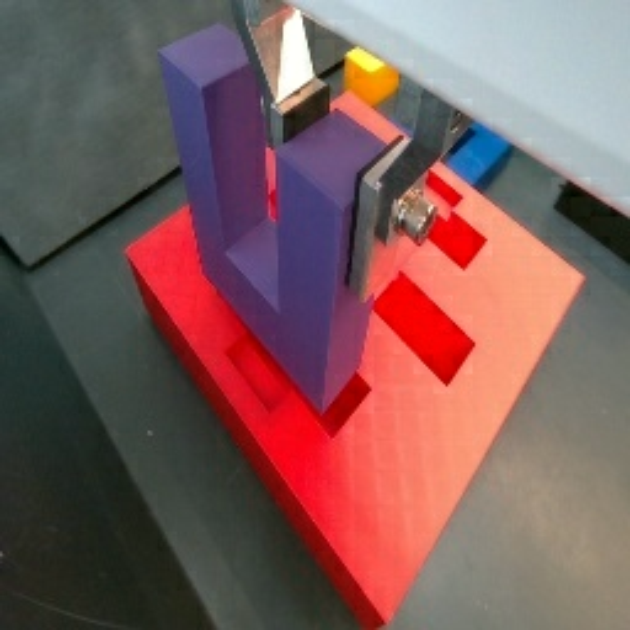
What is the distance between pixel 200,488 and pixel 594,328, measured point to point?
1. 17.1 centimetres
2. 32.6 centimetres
2
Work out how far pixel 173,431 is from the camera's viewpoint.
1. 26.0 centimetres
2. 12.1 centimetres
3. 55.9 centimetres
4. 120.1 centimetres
1
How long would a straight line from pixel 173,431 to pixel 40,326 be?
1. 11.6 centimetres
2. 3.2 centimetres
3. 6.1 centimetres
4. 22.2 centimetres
1
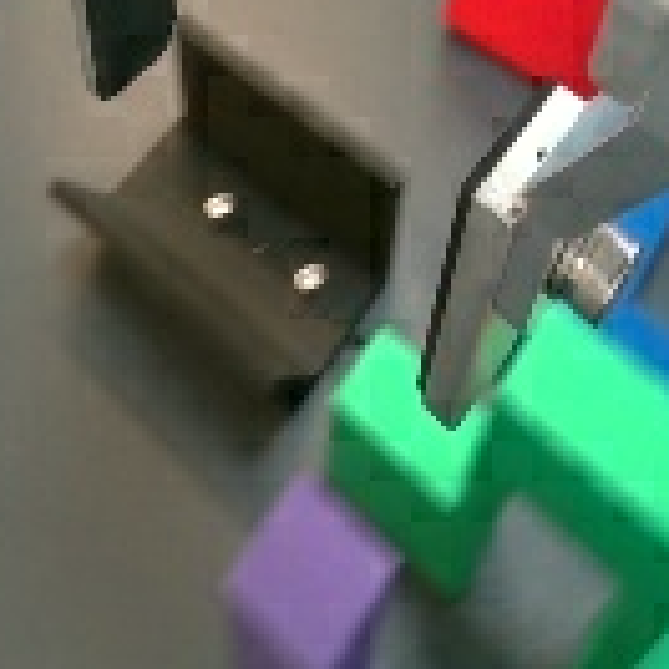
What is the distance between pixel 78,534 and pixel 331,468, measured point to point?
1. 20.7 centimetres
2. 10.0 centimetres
2
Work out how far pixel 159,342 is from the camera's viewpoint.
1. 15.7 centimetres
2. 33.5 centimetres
2
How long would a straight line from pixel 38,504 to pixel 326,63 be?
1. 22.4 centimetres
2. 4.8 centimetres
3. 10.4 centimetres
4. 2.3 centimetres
1
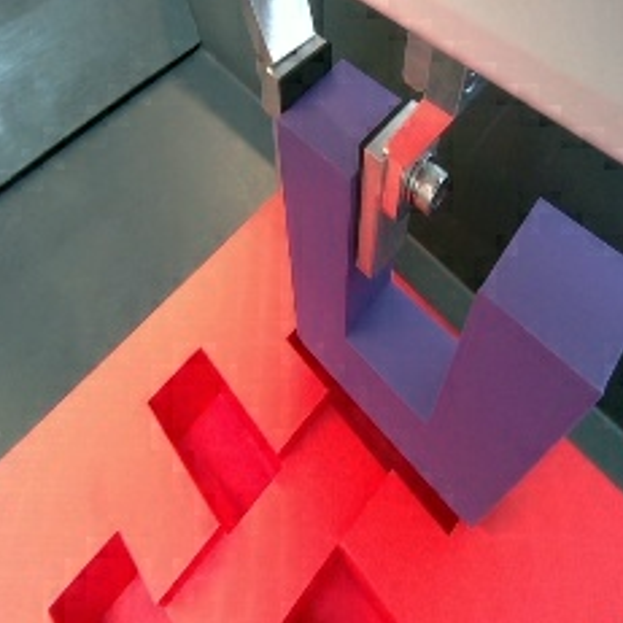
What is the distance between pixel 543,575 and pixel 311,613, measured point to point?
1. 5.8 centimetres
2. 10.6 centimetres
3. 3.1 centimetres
2
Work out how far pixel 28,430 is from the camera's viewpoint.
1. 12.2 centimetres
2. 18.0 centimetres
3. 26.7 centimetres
3
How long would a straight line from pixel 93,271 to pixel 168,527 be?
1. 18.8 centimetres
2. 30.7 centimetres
1
